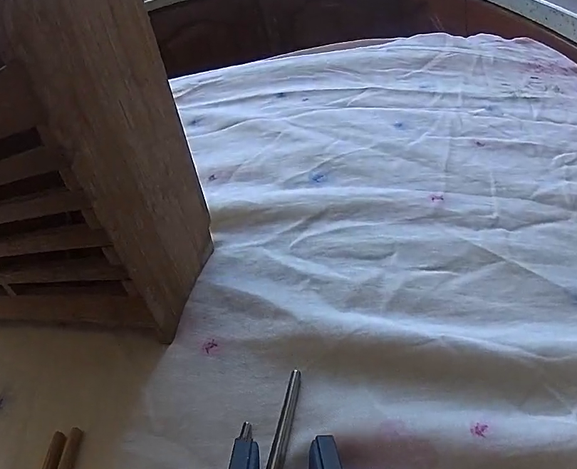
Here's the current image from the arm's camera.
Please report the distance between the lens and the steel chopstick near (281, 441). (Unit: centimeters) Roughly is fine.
Estimated at 12 cm.
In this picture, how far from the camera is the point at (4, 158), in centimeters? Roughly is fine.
Somewhere near 12 cm.
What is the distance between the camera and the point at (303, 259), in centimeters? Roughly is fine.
Its depth is about 18 cm.
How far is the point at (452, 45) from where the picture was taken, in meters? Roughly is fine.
Roughly 0.38 m from the viewpoint.
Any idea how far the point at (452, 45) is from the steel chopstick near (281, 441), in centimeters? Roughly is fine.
Roughly 39 cm.
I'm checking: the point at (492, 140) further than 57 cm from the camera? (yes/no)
no
